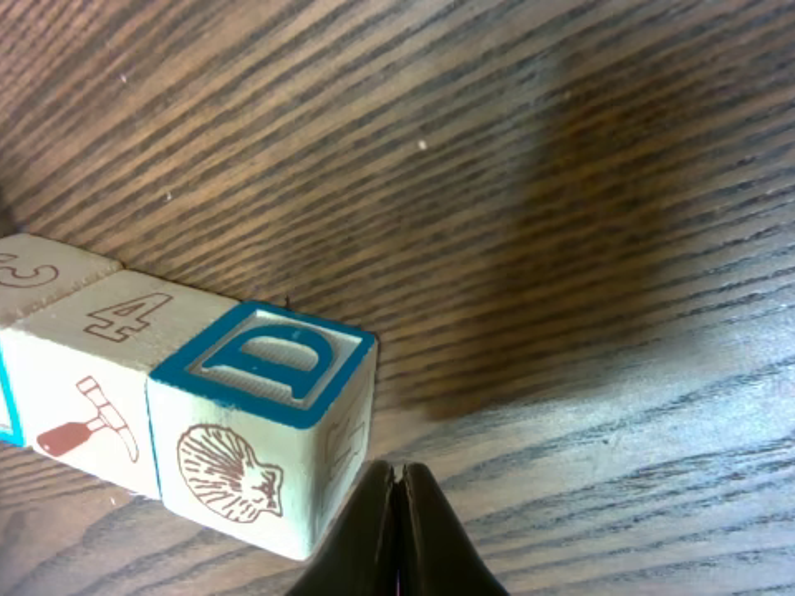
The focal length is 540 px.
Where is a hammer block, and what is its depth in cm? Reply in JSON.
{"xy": [96, 340], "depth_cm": 9.3}
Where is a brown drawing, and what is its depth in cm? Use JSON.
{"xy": [237, 482], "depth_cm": 8.9}
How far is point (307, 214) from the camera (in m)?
0.098
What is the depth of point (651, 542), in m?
0.103
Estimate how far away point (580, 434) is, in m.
0.099
